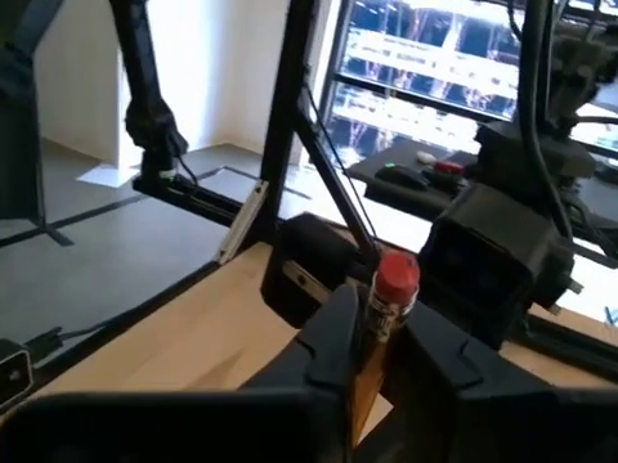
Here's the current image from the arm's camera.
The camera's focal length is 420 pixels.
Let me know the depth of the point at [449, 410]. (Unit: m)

The depth is 0.060 m.

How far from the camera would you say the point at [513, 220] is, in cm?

I'd estimate 18.8 cm.

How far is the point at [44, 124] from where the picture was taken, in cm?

Somewhere near 300.7 cm.

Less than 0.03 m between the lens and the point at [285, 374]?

No

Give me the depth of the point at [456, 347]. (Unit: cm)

The point at [456, 347] sits about 7.0 cm away.

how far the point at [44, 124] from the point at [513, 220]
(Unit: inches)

137.8 in or so.

